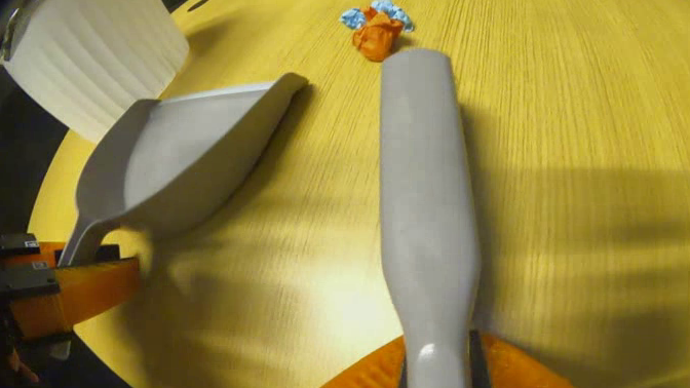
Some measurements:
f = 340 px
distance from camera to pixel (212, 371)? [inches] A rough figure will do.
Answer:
7in
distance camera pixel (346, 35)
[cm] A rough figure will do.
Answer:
27cm
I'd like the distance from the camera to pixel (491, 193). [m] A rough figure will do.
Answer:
0.17m
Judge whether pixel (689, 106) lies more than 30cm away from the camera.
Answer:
No
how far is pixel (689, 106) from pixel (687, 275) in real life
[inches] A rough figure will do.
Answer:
6in
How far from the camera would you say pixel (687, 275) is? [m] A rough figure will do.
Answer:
0.11m
